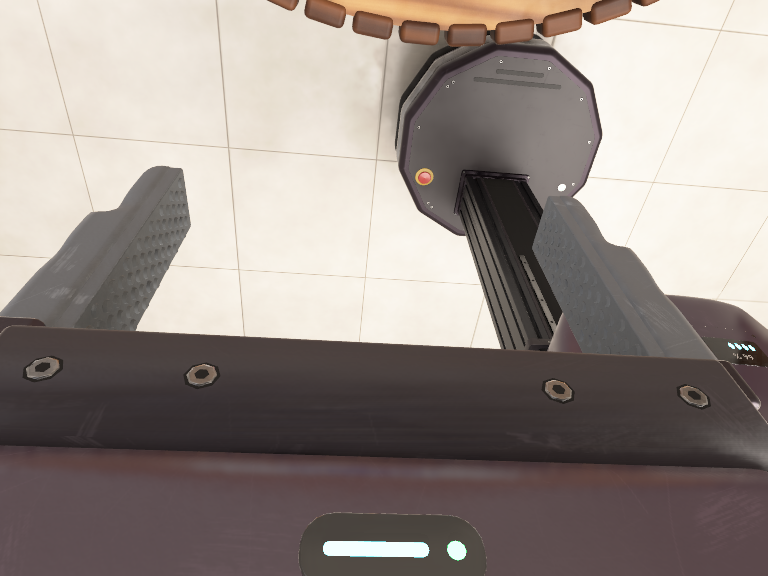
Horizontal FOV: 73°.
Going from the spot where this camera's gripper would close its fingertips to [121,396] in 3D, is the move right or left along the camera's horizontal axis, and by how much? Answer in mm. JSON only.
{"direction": "left", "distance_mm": 29}

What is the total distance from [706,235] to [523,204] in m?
0.974

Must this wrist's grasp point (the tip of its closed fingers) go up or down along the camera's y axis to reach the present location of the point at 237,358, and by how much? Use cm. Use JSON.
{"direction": "down", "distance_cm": 3.5}

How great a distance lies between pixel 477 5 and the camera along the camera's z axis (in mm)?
689

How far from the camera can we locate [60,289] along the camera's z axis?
0.101 meters

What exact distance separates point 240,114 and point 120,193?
486mm

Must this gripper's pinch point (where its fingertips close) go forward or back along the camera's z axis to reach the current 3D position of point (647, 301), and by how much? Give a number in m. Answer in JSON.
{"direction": "back", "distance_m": 0.045}

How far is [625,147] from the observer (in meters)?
1.594

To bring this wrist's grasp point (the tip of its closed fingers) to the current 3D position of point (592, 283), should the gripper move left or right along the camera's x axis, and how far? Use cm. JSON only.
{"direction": "right", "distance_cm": 5.7}

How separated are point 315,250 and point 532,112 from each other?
852 mm

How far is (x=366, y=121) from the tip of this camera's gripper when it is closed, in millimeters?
1438

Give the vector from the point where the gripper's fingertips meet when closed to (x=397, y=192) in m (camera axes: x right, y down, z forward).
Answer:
(0.049, -0.284, 1.499)

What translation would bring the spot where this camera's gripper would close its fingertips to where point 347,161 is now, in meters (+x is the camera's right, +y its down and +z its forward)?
(-0.108, -0.367, 1.431)

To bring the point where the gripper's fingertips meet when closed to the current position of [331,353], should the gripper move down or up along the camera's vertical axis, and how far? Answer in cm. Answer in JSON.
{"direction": "down", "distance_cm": 3.4}

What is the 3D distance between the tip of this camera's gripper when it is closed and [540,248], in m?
0.056

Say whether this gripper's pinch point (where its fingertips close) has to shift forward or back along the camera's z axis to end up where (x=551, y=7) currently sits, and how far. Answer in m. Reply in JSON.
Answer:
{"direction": "forward", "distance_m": 0.531}

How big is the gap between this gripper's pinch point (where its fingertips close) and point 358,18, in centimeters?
62.7

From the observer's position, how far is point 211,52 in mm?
1395

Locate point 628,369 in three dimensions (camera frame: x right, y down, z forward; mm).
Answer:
(38, 13, 80)

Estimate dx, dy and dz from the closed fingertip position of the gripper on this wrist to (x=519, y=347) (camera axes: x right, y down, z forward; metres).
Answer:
(0.234, 0.125, 0.708)
